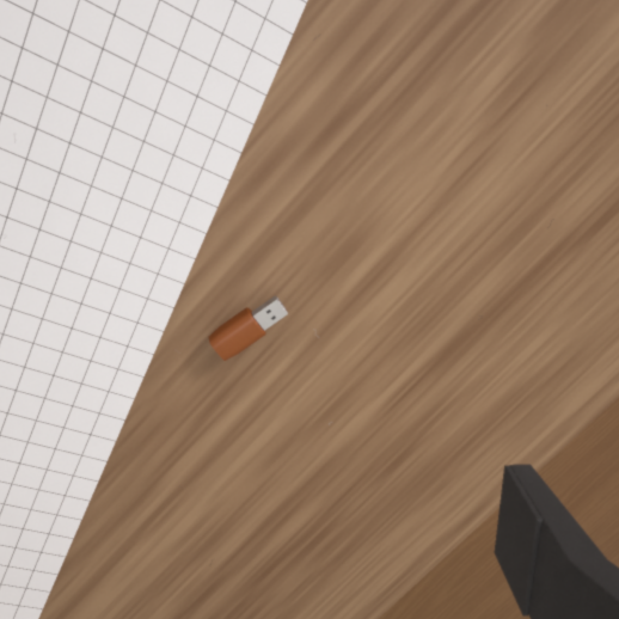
Prompt: In terms of depth, which comes first from the camera: the point at (194, 382) or the point at (270, 118)?
Response: the point at (270, 118)

Prompt: So how far away from us is the point at (40, 533) in this picture?
Response: roughly 25.0cm

Prompt: Which object has the greater depth, the point at (440, 103) or the point at (503, 442)?
Response: the point at (503, 442)

Prompt: The plug at (245, 328) — depth?
Response: roughly 22.4cm

Prompt: distance from camera to the point at (2, 60)?
Response: roughly 18.1cm

